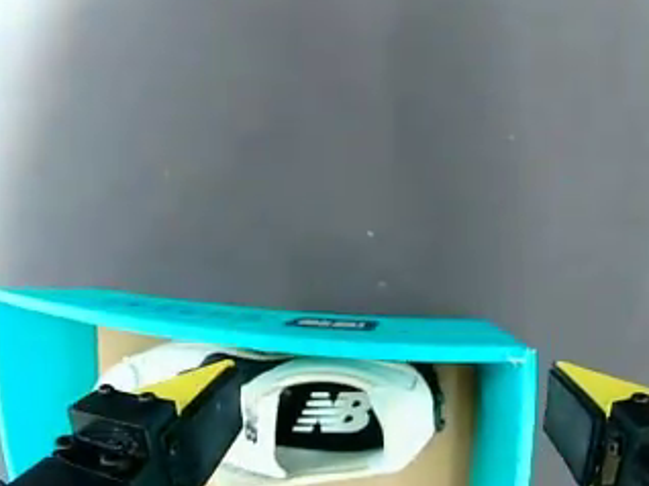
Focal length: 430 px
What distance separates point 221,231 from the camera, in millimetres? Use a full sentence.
Looking through the camera, point 221,231 is about 373 millimetres away.
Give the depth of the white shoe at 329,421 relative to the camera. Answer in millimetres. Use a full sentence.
Looking through the camera, the white shoe at 329,421 is about 289 millimetres away.
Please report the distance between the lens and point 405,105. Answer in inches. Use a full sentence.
In this image, the depth of point 405,105 is roughly 13.7 inches.
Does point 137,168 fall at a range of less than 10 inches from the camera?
no
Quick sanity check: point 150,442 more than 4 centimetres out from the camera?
yes
